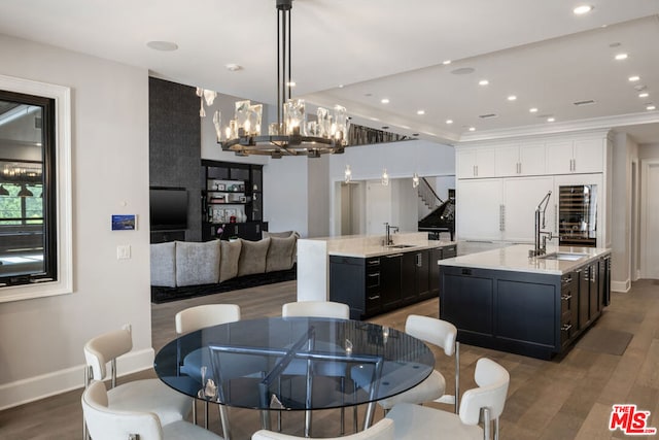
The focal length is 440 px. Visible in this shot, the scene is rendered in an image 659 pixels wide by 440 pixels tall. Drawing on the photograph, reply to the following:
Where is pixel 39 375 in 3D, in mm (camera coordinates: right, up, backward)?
(-2223, -1193, -3404)

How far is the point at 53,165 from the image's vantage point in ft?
11.4

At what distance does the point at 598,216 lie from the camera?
23.6ft

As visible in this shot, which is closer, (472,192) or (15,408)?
(15,408)

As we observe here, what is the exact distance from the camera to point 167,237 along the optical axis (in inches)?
436

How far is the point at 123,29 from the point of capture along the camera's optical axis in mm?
3133

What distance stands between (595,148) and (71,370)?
25.3ft

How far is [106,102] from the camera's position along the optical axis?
12.3ft

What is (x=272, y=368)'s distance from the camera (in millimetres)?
2131

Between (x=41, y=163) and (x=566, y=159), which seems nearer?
(x=41, y=163)

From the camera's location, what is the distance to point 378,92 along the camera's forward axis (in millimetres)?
5473

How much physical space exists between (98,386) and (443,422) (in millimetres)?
1542

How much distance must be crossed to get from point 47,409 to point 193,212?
8.54 meters

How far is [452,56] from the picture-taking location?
12.3 feet

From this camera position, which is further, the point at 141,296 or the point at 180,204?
the point at 180,204

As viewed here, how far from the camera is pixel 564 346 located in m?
4.27

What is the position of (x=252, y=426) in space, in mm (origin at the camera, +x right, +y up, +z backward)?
(-505, -1356, -2922)

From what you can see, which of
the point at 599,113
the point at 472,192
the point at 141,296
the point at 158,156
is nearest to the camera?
the point at 141,296

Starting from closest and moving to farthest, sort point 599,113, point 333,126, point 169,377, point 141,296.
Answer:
point 169,377
point 333,126
point 141,296
point 599,113

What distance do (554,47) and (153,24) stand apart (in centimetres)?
336

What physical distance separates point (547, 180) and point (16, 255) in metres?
7.58

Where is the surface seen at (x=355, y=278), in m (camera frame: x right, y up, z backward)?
(0.33, -0.75, -5.66)

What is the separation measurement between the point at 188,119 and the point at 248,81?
297 inches
